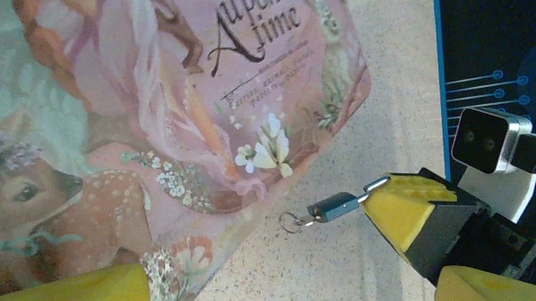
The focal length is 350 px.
- How much up or down, in end-effector terms, separates the jaws' aim from the pink tin at pixel (134, 74)?
- up 4.3 cm
- Report fingertip-to-key at pixel (290, 223) range.
- approx. 21.9 cm
- Along the approach vector, what's the offset from the TCP to the pink tin at pixel (134, 74)?
- approx. 5.1 cm
- Fingertips: closer than 7 cm to the padlock at pixel (332, 205)?
- no
